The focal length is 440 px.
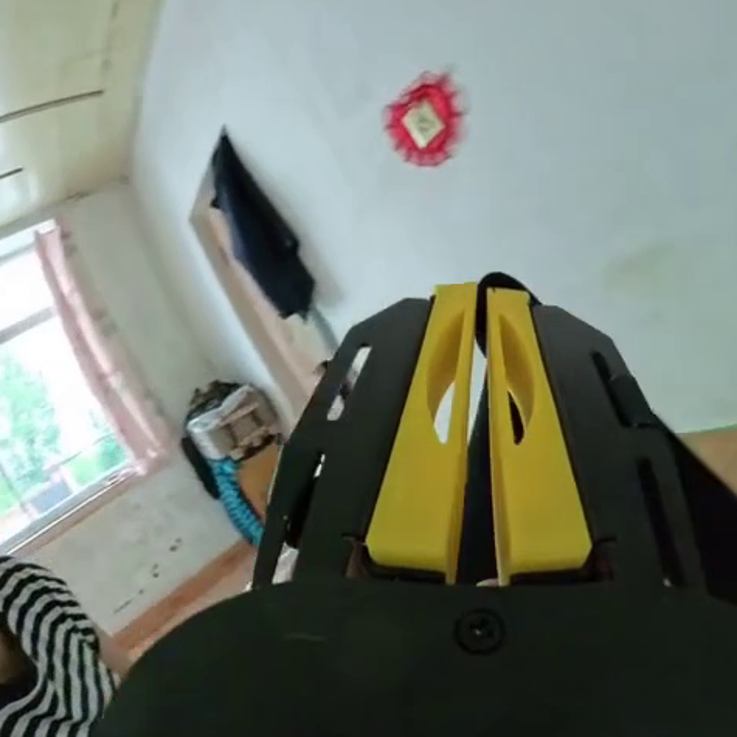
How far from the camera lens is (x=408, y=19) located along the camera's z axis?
1087 mm

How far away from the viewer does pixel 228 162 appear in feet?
7.549

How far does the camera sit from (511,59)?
0.932 metres

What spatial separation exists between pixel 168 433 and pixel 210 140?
2.983 metres

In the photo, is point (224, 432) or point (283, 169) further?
point (224, 432)

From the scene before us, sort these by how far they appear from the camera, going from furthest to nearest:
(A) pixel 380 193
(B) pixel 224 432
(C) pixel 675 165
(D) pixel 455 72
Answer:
(B) pixel 224 432
(A) pixel 380 193
(D) pixel 455 72
(C) pixel 675 165

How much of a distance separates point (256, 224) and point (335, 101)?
0.886 meters

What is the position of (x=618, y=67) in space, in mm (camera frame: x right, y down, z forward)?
(553, -702, 738)

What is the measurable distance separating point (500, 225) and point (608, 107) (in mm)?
508

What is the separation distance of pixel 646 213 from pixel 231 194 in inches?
81.26

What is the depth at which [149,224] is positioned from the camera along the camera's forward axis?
14.325ft

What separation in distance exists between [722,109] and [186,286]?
4.433 meters

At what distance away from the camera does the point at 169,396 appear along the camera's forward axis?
4.466 m

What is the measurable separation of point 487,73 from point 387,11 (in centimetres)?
45.7

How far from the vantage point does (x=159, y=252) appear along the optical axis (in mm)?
4474

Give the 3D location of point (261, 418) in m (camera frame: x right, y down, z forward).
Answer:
(-0.920, 0.429, 3.771)

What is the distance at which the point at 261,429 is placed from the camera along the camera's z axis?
12.335ft

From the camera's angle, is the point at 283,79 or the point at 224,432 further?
the point at 224,432

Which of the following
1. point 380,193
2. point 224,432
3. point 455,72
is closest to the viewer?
point 455,72

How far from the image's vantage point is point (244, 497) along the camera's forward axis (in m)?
3.805

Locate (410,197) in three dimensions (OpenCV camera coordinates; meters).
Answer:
(0.133, -0.605, 1.483)

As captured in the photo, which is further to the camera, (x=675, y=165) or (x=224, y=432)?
(x=224, y=432)

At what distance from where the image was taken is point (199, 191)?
3038 mm
